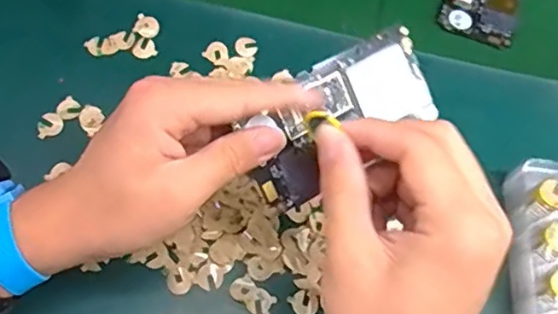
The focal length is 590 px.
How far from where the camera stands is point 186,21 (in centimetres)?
47.2

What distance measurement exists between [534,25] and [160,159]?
393mm

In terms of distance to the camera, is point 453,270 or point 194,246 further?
point 194,246

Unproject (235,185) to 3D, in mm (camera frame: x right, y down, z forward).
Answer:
(-33, 20, 419)

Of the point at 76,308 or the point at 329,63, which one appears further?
the point at 76,308

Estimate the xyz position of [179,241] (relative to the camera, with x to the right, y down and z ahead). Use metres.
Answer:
(-0.070, 0.058, 0.401)

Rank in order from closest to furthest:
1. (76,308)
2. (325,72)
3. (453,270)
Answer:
(453,270), (325,72), (76,308)

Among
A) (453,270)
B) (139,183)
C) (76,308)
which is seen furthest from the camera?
(76,308)

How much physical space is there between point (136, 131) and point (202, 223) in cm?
13.8

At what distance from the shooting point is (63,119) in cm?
42.8

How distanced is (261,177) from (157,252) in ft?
0.374

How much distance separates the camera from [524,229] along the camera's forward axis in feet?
1.381

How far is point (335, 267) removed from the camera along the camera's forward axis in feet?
0.908

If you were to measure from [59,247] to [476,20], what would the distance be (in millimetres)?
406

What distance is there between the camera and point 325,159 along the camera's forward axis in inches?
11.64

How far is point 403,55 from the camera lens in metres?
0.361

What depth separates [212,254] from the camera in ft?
1.322

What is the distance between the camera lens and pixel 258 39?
0.477 metres

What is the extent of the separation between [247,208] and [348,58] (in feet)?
0.437

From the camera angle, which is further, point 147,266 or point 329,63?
point 147,266

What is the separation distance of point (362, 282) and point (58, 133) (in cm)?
27.0

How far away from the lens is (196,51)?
0.466 meters

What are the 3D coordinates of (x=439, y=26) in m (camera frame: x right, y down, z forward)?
(0.139, -0.114, 0.527)
